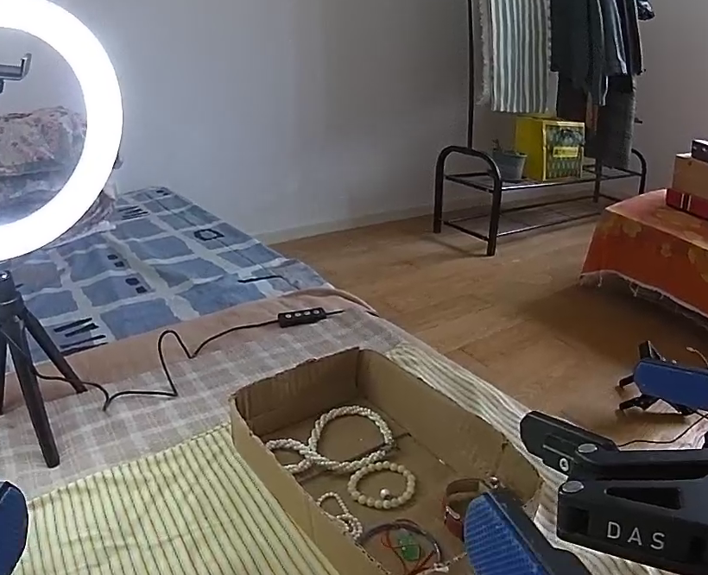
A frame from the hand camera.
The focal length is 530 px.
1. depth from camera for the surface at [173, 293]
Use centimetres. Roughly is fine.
88 cm
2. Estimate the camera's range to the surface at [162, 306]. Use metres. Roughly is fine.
0.83 m
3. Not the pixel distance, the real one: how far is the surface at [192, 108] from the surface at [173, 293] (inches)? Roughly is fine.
41 in
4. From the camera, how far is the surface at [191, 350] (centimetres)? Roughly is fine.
67 cm
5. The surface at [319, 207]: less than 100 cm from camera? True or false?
False
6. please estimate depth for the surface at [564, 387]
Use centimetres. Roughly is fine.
121 cm
